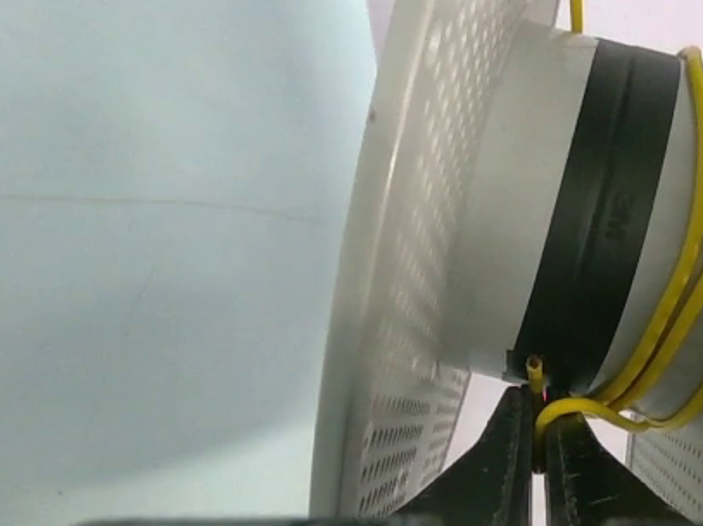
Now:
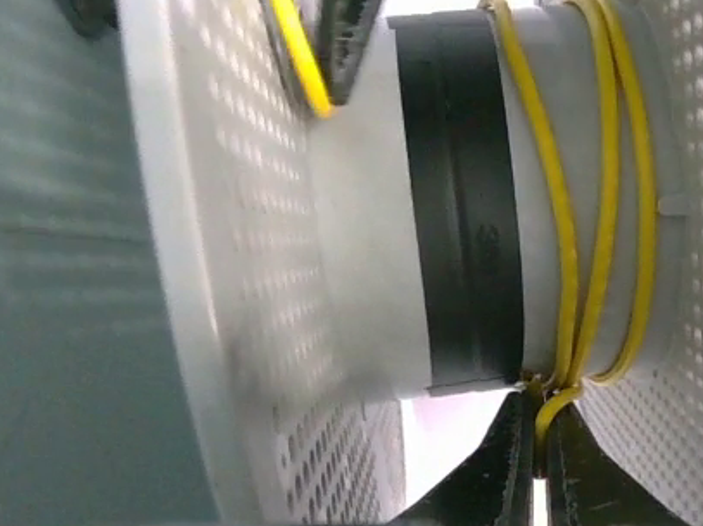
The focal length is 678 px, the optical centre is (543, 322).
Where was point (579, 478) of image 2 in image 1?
on the gripper
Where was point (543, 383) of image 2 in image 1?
moved
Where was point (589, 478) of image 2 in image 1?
on the gripper
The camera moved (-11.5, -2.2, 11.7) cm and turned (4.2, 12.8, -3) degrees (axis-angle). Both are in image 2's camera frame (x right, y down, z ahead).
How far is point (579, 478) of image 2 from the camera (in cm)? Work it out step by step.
Match in image 1: it moves with the camera, so can't triangulate
Estimated depth ≈ 9.1 cm
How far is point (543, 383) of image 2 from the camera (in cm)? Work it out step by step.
Match in image 1: it moved, so can't triangulate
Estimated depth ≈ 14.6 cm
